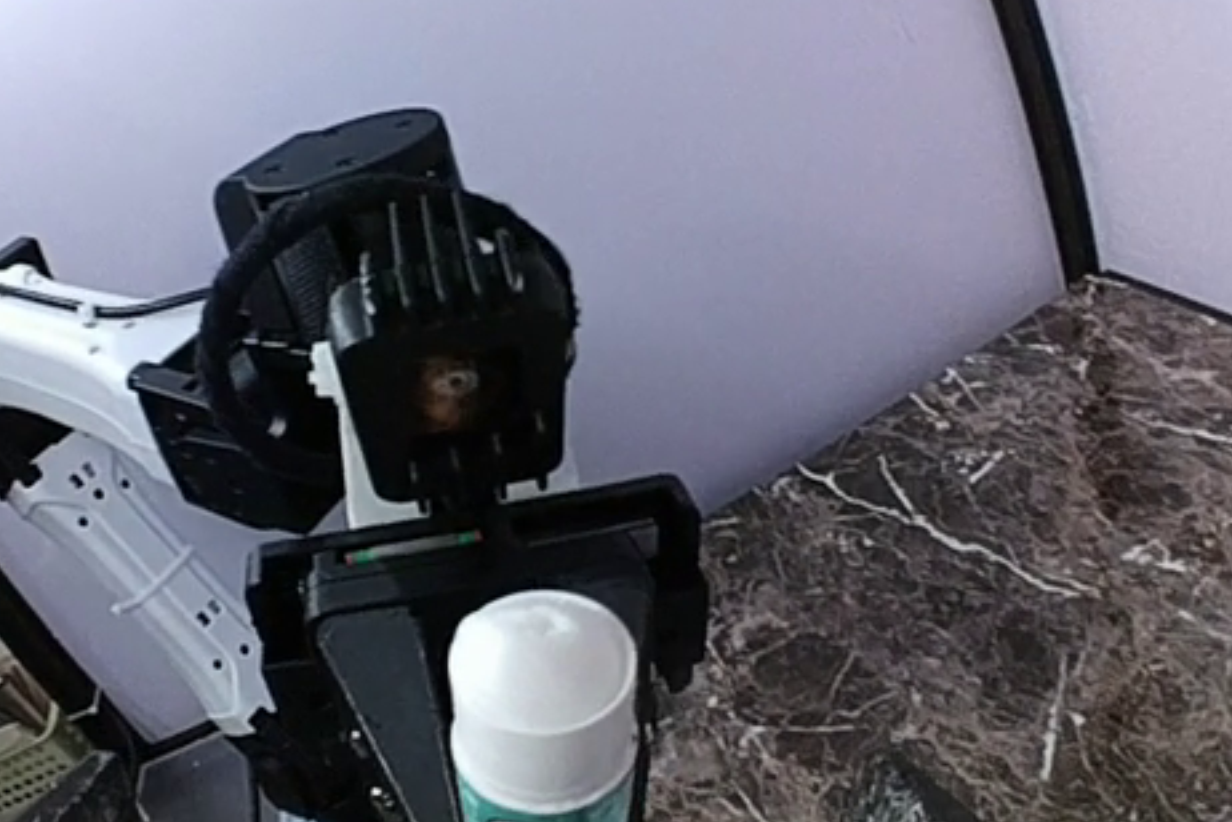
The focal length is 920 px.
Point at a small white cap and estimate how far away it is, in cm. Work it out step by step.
Pixel: (540, 663)
Edges: (454, 700), (633, 700)
Apparent size = 633 - 454 = 179 px
Real size: about 2.0 cm
Depth = focal length * real size / apparent size = 920 * 2.0 / 179 = 10.3 cm
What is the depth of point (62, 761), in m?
0.717
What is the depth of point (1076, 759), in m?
0.372
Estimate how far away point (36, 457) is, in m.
0.457
